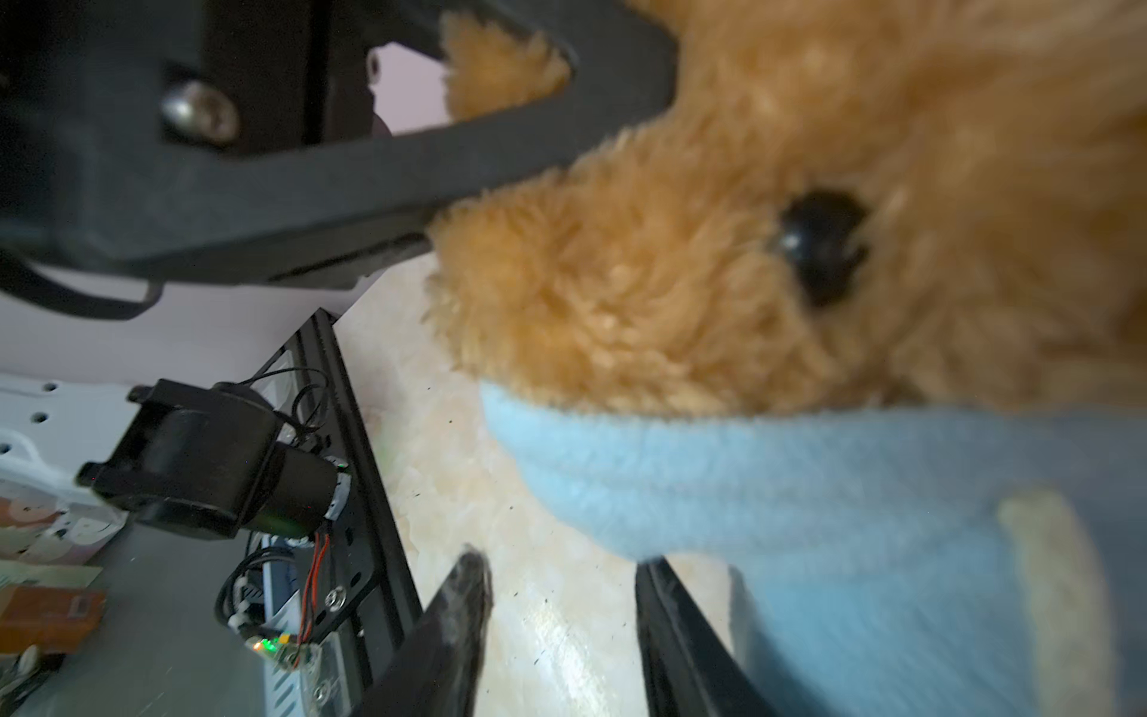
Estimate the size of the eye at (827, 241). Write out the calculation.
Actual span ≈ 1.1 cm
Edge pixels: (800, 196), (850, 278)
Span in the image = √((850 - 800)² + (278 - 196)²) = 96 px
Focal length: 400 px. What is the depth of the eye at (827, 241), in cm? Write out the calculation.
Distance from the camera = focal length · actual span / span in the image = 400 · 1.1 / 96 = 4.6 cm
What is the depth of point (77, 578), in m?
0.477
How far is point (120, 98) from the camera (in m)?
0.049
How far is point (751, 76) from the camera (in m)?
0.052
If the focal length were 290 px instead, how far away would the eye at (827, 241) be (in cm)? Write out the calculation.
Distance from the camera = focal length · actual span / span in the image = 290 · 1.1 / 96 = 3.3 cm
